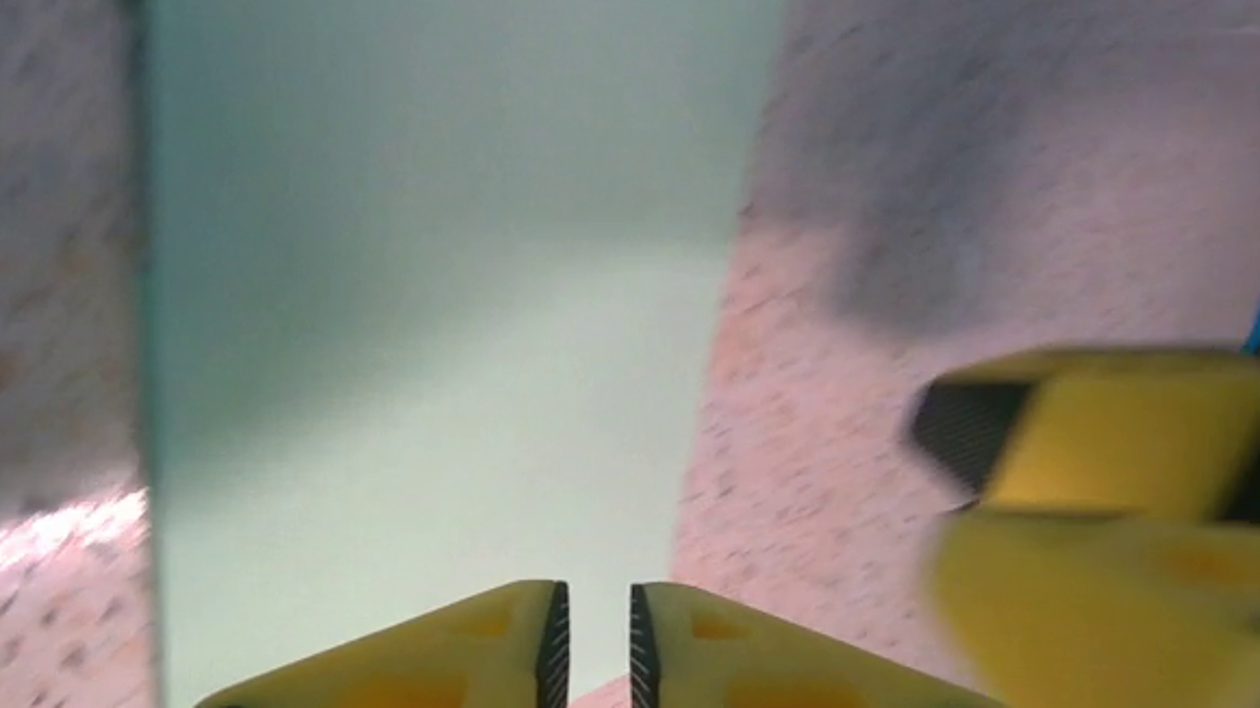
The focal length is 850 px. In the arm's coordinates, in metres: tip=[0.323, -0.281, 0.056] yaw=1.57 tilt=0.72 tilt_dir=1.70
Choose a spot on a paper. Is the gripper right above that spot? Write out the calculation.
Paper: at (437, 222)
Spot straight below the gripper: (397, 451)
Offset right in the image ≈ 0.009 m
Offset up in the image ≈ 0.034 m
Image right, in the arm's axes = (cos(yaw), sin(yaw)) = (cos(1.57), sin(1.57)) = (0.001, 1.000)
Image up, in the arm's axes = (-sin(yaw), cos(yaw)) = (-1.000, 0.001)
Move = offset right × image right + offset up × image up = 0.009 × (0.001, 1.000) + 0.034 × (-1.000, 0.001) = (-0.034, 0.009) m
New position = tip + move = (0.323, -0.281) + (-0.034, 0.009) = (0.289, -0.272) m
Distance to move = √((-0.034)² + 0.009²) = 0.035 m
Lined up (within 0.02 m)? 0.035 ≥ 0.02, so no
